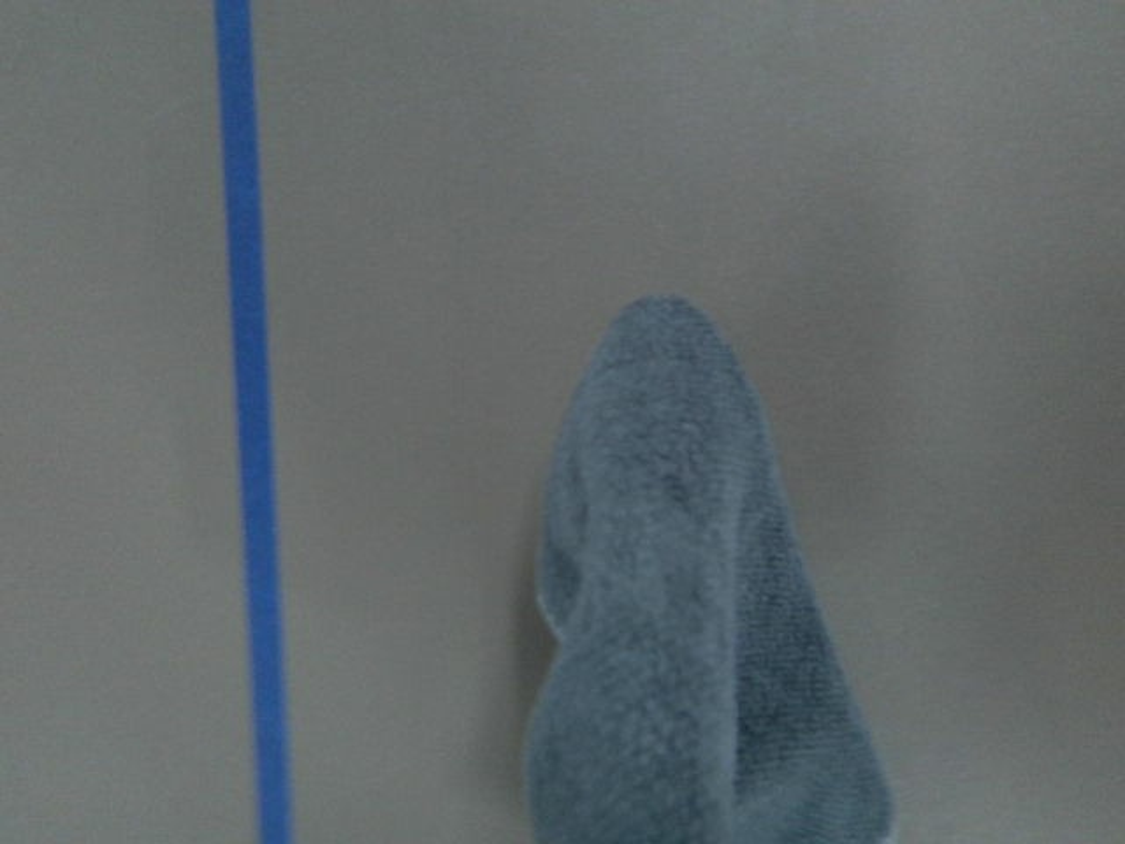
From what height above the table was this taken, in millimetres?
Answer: The camera is at 214 mm.
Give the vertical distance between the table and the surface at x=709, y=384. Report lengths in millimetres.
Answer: Its height is 49 mm.
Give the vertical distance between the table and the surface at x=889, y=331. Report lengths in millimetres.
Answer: Its height is 0 mm.
